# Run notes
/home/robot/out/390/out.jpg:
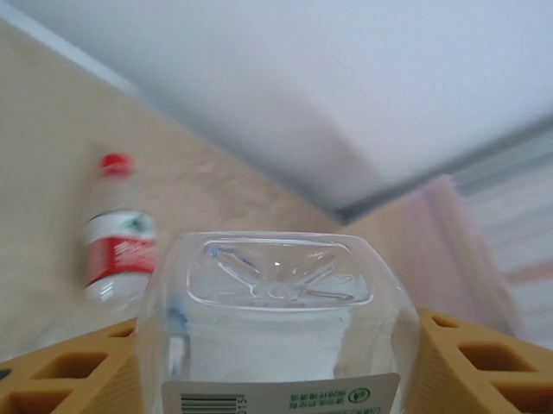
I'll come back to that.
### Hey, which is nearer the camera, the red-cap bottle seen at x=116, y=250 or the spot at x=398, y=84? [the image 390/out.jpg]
Closer: the red-cap bottle seen at x=116, y=250

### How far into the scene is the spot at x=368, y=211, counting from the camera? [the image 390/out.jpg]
Roughly 99.2 centimetres from the viewpoint.

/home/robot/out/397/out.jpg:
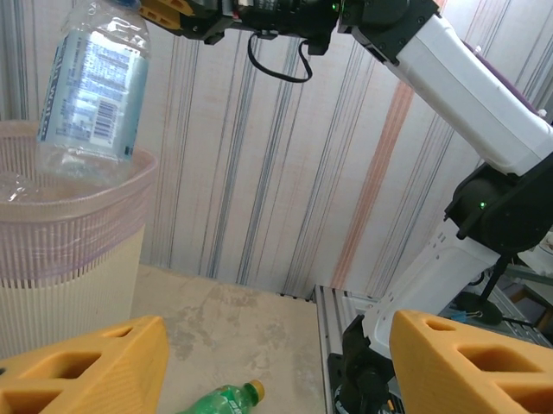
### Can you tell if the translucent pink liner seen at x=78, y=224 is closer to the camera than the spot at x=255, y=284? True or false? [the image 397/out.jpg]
True

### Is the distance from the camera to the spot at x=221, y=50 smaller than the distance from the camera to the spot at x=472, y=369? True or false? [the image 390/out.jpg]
False

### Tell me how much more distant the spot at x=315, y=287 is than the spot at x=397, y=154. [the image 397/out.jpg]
12.1 centimetres.

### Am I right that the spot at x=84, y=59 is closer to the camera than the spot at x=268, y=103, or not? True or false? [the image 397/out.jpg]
True

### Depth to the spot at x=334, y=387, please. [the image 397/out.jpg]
Close to 54.6 centimetres.

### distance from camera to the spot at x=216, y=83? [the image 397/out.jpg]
Estimated at 65.9 centimetres.

